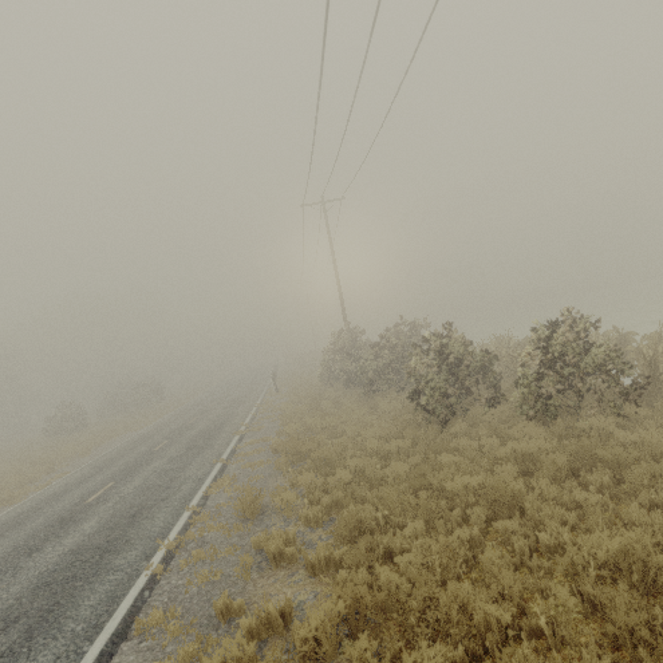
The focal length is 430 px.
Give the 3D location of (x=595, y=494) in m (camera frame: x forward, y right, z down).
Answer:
(6.72, 4.17, 2.57)

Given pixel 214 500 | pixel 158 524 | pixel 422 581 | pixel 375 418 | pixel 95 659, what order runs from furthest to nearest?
pixel 375 418
pixel 214 500
pixel 158 524
pixel 95 659
pixel 422 581

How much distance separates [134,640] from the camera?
6.22 metres

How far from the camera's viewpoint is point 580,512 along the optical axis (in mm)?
6524

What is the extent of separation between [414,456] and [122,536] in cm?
684

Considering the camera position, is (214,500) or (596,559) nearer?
(596,559)

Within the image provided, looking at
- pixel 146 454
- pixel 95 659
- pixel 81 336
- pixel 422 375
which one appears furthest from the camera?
pixel 81 336

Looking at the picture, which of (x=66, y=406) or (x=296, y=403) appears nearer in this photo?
(x=296, y=403)

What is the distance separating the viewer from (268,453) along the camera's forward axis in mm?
14864

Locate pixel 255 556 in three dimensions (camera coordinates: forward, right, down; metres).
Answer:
(7.84, -1.33, 3.97)

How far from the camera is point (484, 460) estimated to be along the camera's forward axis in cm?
927

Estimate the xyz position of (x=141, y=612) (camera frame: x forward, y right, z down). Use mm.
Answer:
(6880, -2879, 4283)

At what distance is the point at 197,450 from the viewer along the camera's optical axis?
55.6ft

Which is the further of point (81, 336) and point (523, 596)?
point (81, 336)

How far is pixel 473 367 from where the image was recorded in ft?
42.6

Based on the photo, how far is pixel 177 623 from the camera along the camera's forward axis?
6.44 m

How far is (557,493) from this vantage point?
7.07 meters

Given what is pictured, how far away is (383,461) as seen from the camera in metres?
10.8

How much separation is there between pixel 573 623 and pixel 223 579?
523cm
